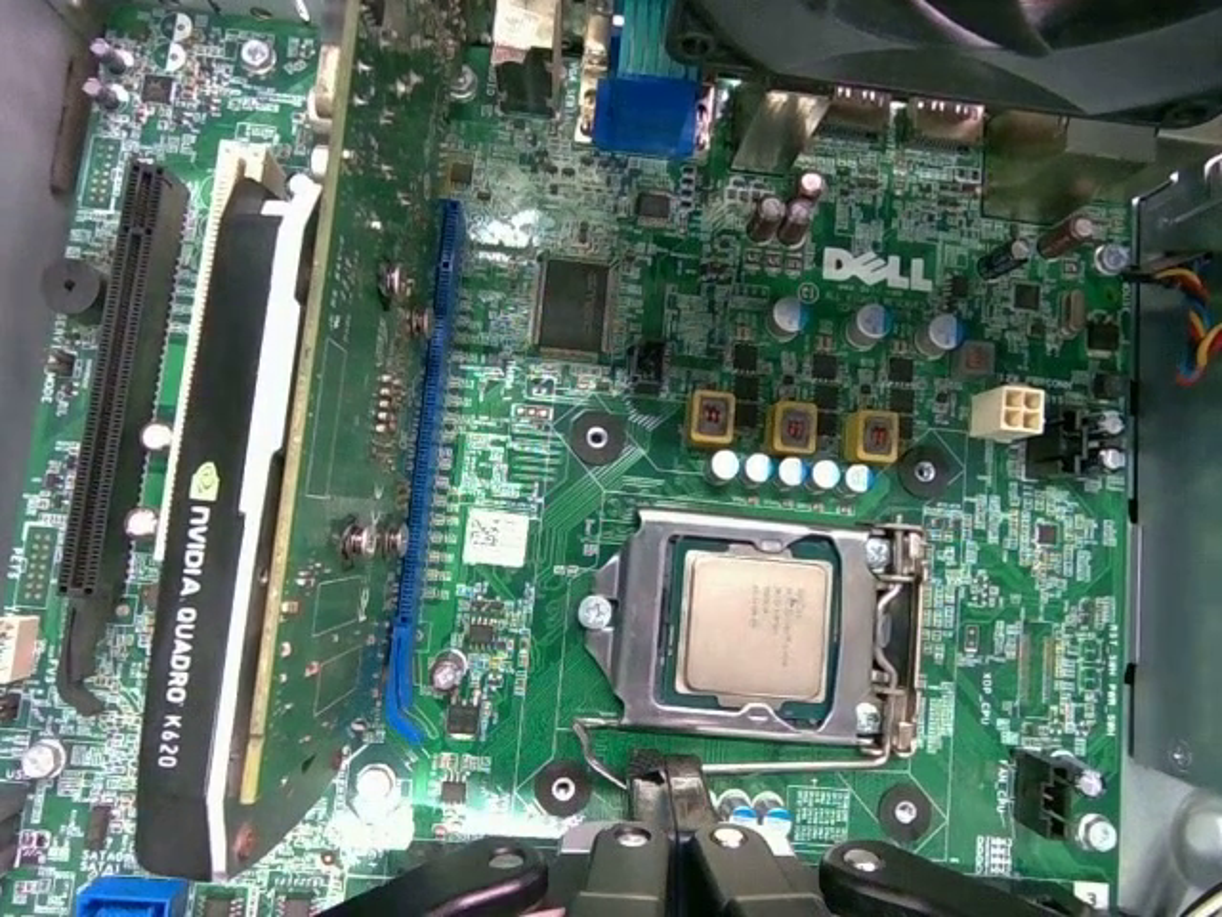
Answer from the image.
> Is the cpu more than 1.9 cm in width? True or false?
True.
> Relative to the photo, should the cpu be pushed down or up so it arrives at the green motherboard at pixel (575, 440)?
up
